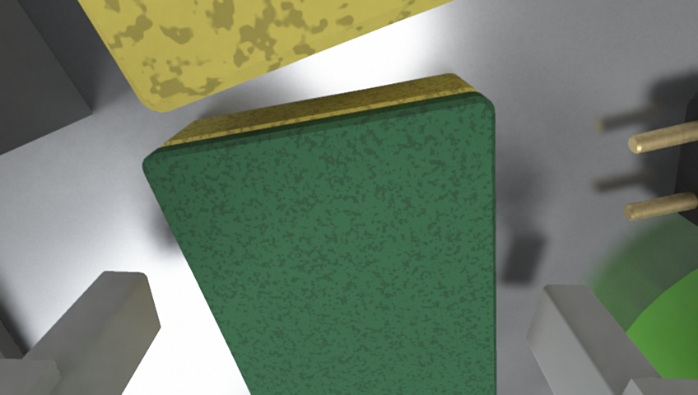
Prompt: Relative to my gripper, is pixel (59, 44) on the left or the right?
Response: The answer is left.

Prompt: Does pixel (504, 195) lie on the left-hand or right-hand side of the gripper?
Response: Right, I think.

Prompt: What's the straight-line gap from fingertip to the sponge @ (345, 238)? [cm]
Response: About 3.6 cm from the sponge @ (345, 238).

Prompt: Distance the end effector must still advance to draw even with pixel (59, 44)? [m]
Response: Around 0.011 m to go.

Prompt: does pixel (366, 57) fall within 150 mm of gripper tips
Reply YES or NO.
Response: YES

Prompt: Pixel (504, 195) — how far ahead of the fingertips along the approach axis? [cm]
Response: Roughly 1.1 cm ahead of the tips.

